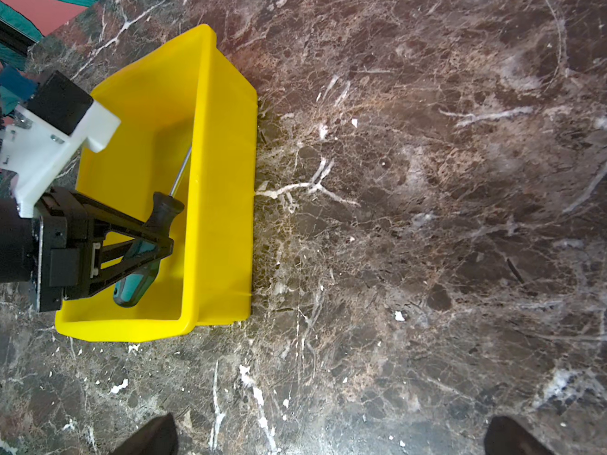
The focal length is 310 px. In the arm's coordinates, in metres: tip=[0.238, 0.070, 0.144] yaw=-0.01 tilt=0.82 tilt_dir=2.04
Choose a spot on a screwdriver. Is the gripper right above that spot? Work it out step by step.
Screwdriver: at (164, 211)
Spot straight below the gripper: (416, 377)
Offset right in the picture ≈ -0.211 m
Offset up in the picture ≈ 0.128 m
Picture right, in the arm's axes = (cos(yaw), sin(yaw)) = (cos(-0.01), sin(-0.01)) = (1.000, -0.010)
Picture up, in the arm's axes = (-sin(yaw), cos(yaw)) = (0.010, 1.000)
Move = offset right × picture right + offset up × picture up = -0.211 × (1.000, -0.010) + 0.128 × (0.010, 1.000) = (-0.210, 0.130) m
Goal = tip + move = (0.238, 0.070) + (-0.210, 0.130) = (0.028, 0.200) m
Distance to move = √((-0.210)² + 0.130²) = 0.247 m
Lined up (within 0.02 m)? 0.247 ≥ 0.02, so no
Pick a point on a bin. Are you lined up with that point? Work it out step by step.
Bin: at (220, 184)
Spot straight below the gripper: (416, 377)
Offset right in the picture ≈ -0.137 m
Offset up in the picture ≈ 0.136 m
Picture right, in the arm's axes = (cos(yaw), sin(yaw)) = (cos(-0.01), sin(-0.01)) = (1.000, -0.010)
Picture up, in the arm's axes = (-sin(yaw), cos(yaw)) = (0.010, 1.000)
Move = offset right × picture right + offset up × picture up = -0.137 × (1.000, -0.010) + 0.136 × (0.010, 1.000) = (-0.136, 0.137) m
Goal = tip + move = (0.238, 0.070) + (-0.136, 0.137) = (0.102, 0.207) m
Distance to move = √((-0.136)² + 0.137²) = 0.193 m
Lined up (within 0.02 m)? 0.193 ≥ 0.02, so no
